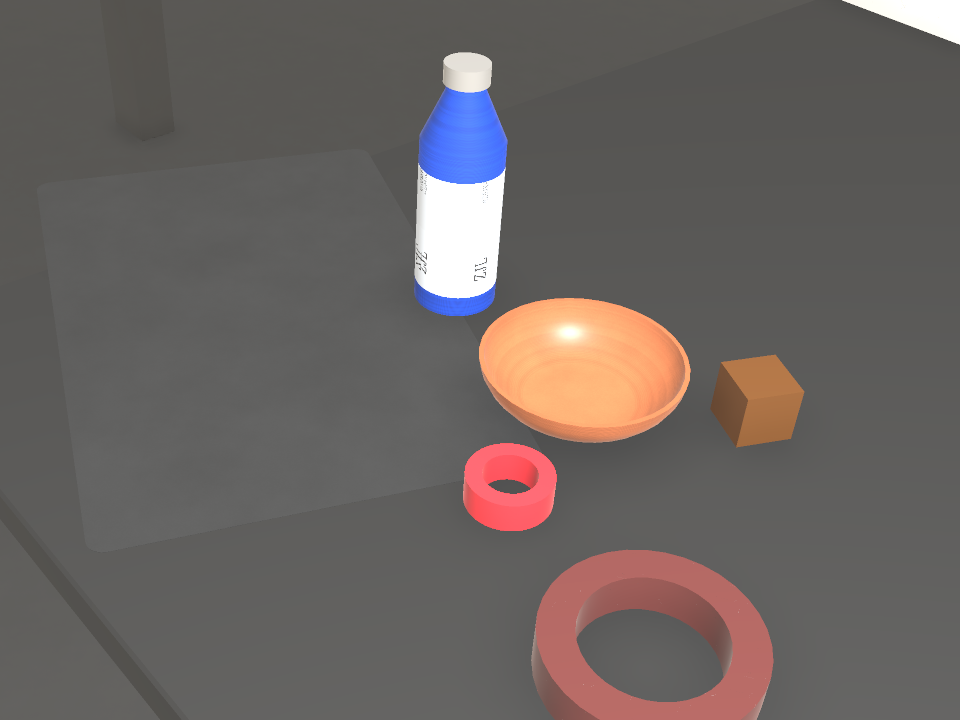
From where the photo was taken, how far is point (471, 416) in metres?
0.741

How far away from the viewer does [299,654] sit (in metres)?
0.591

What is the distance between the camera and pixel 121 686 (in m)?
1.423

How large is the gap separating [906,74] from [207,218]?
0.718 metres

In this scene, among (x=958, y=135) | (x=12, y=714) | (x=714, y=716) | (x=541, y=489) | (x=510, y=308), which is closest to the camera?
(x=714, y=716)

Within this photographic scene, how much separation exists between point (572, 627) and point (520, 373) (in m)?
0.221

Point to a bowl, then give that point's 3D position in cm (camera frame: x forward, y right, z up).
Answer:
(583, 369), at (77.9, 6.7, -0.6)

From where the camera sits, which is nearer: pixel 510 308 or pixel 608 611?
pixel 608 611

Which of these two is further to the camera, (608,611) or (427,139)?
(427,139)

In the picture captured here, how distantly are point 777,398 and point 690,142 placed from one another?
1.306ft

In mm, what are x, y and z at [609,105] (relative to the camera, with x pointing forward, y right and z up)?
(1103, 118, 233)

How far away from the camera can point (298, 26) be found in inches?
118.33

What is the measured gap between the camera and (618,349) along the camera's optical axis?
30.87 inches

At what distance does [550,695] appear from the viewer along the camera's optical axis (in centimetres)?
56.6

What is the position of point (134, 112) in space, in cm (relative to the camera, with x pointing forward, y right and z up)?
(245.3, -70.3, 50.3)

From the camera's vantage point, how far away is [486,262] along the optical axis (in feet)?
2.649

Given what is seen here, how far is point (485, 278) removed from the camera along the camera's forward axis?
815mm

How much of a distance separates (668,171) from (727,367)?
318mm
